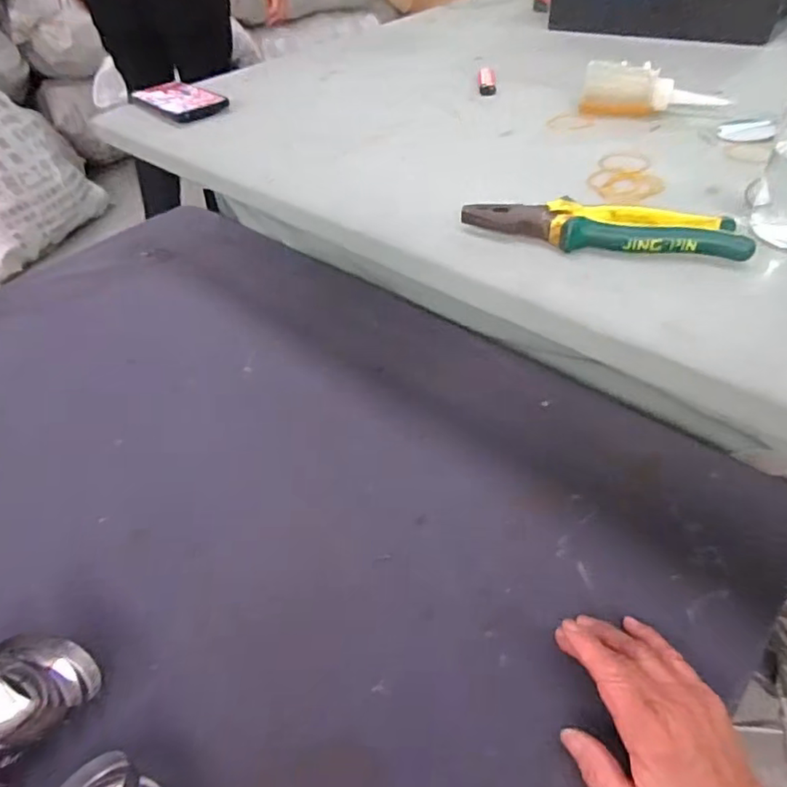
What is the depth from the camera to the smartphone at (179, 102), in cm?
74.2
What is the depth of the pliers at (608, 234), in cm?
42.4
